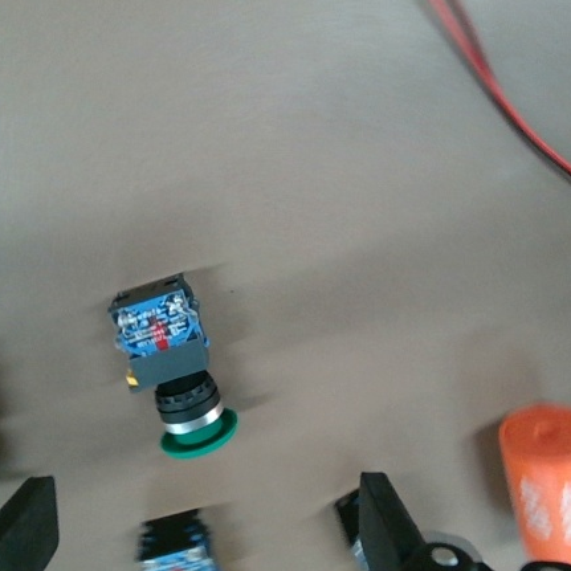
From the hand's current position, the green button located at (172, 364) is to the left.
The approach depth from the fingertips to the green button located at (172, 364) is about 0.061 m.
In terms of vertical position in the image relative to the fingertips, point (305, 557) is further down.
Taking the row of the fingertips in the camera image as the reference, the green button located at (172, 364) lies above it.
